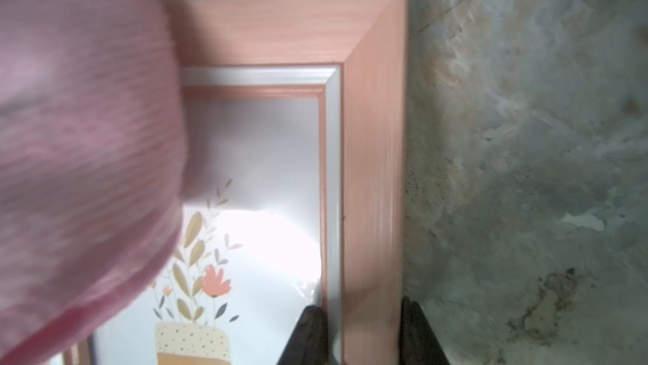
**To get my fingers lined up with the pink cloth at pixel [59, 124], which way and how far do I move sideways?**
0.056 m to the left.

